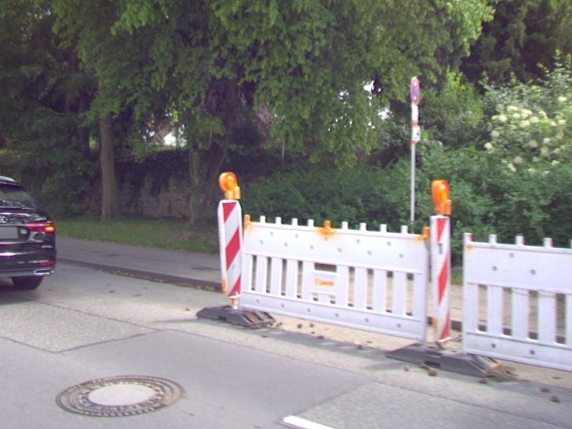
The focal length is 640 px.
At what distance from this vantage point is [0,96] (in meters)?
18.5

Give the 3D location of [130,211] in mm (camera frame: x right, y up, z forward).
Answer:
(-4819, 111, 19711)

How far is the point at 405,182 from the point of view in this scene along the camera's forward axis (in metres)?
10.7

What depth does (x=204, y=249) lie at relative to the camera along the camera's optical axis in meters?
11.9

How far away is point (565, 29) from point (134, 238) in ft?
60.1

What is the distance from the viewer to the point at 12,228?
7019mm

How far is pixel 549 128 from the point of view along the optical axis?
423 inches

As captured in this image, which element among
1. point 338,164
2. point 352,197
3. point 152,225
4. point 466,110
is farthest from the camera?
point 152,225

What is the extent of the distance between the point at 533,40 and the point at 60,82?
693 inches

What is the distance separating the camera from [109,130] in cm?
1713

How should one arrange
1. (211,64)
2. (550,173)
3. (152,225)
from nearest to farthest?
(550,173) < (211,64) < (152,225)

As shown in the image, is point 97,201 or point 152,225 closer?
point 152,225

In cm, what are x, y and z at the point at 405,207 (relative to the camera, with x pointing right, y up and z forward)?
(185, 12, 1018)

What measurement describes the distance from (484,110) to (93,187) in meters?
11.0

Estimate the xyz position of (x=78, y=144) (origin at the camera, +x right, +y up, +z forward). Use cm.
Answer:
(-577, 189, 1753)

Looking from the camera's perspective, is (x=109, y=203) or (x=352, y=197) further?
(x=109, y=203)

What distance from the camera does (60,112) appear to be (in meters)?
20.0

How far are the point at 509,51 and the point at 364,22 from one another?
13955 millimetres

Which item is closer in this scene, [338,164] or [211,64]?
[211,64]

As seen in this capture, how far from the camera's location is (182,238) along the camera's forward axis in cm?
1387

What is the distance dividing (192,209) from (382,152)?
4985mm

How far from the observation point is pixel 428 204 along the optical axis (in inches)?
381

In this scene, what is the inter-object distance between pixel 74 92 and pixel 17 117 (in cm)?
231
